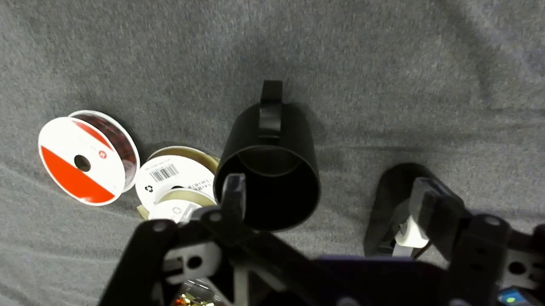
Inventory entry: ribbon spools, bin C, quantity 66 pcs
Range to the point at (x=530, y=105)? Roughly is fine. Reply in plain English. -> Somewhere near 30 cm.
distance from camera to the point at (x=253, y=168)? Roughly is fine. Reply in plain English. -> Depth: 33 cm.
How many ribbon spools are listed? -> The entry lists 66 pcs of ribbon spools.
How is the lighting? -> Dim, with dark shadows
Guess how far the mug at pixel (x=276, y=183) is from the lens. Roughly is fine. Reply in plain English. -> It's 32 cm away.
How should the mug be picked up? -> By its handle or rim
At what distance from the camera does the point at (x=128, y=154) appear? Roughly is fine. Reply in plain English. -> The depth is 33 cm.
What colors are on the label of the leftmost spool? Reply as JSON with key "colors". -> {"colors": ["white", "orange-red"]}
